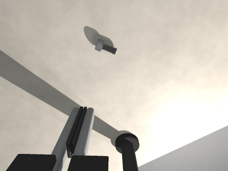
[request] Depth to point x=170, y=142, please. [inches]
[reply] about 21.0 inches
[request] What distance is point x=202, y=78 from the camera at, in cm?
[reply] about 43.2 centimeters
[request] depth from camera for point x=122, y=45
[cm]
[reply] about 38.8 centimeters
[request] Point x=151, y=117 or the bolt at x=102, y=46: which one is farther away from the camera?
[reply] point x=151, y=117
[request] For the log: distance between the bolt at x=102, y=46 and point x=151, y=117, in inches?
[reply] about 11.7 inches
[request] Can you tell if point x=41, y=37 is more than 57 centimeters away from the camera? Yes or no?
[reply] no
